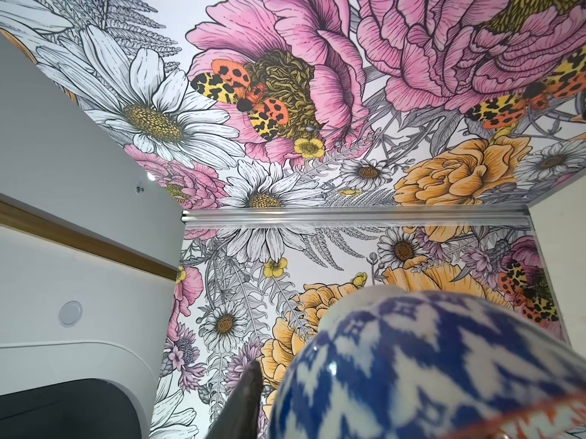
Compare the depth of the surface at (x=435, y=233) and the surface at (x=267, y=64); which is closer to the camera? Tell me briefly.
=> The surface at (x=267, y=64) is the nearer one.
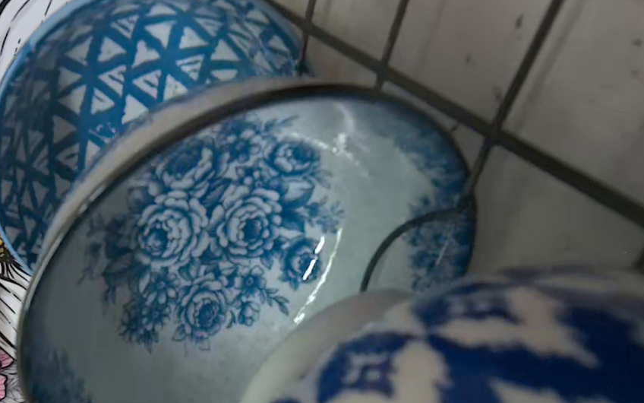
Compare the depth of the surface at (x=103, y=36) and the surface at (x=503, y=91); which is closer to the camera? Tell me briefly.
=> The surface at (x=503, y=91) is the nearer one.
